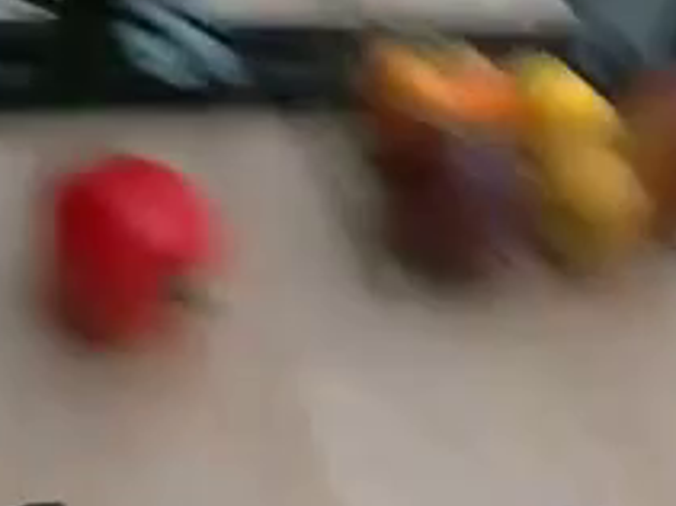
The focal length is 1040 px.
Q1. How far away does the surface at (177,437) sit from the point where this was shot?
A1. From where the picture was taken, the surface at (177,437) is about 44.7 cm away.

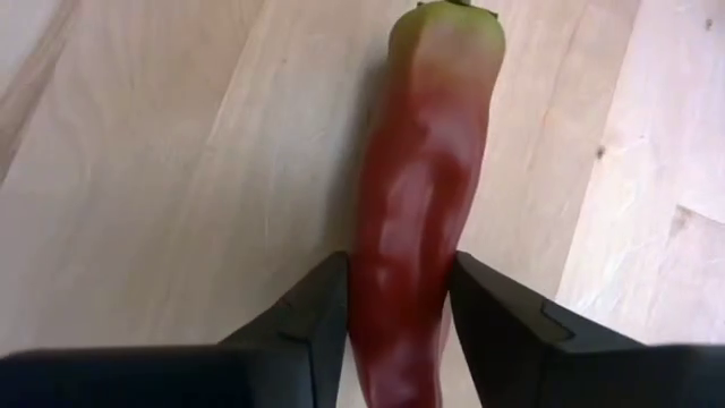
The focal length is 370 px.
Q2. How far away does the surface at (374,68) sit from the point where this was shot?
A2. From where the picture was taken, the surface at (374,68) is about 12.8 cm away.

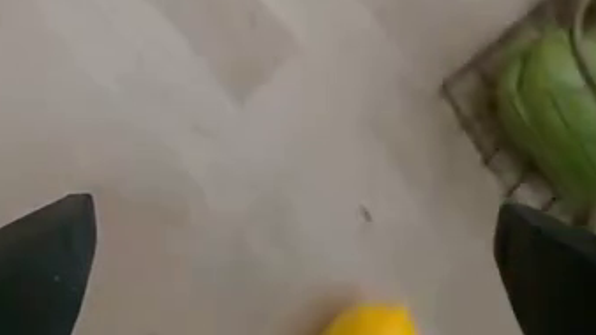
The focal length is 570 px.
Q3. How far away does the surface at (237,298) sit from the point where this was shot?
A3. From where the picture was taken, the surface at (237,298) is about 30.4 cm away.

